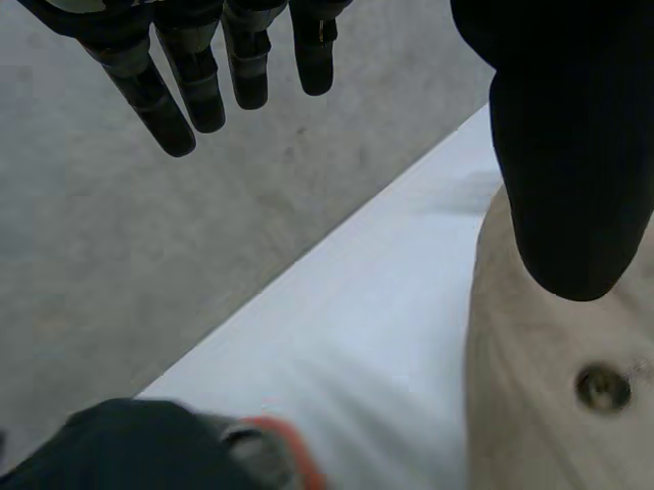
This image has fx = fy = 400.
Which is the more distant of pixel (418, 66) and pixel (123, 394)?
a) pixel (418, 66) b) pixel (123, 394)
a
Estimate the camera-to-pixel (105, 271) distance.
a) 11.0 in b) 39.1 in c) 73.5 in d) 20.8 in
d
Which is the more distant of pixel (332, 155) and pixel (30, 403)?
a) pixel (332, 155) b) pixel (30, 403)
a
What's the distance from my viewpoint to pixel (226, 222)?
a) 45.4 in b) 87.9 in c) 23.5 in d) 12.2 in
c
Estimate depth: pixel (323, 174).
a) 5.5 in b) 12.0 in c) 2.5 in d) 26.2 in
d
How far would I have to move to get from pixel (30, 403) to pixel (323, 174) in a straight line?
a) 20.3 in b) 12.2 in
a
